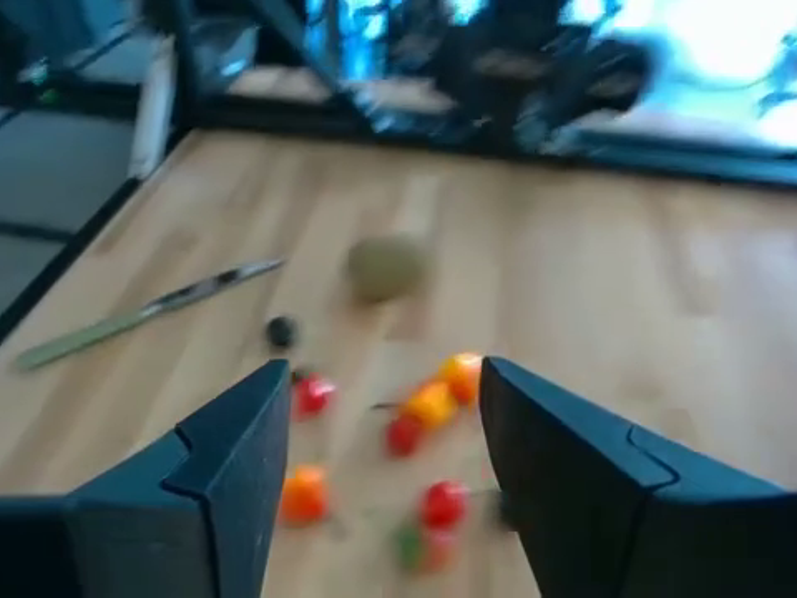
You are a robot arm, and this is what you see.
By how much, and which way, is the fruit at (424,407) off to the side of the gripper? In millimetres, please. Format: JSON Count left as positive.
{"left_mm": -39}
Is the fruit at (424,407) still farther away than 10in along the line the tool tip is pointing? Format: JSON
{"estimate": false}
